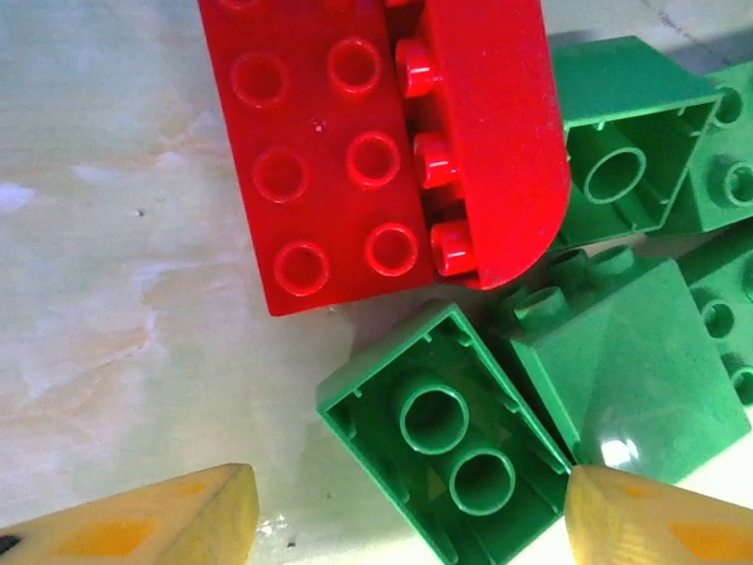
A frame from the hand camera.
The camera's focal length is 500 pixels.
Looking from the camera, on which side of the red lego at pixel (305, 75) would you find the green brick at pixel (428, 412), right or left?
Right
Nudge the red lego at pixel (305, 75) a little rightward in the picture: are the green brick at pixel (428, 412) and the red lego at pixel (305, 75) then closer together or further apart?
Closer together
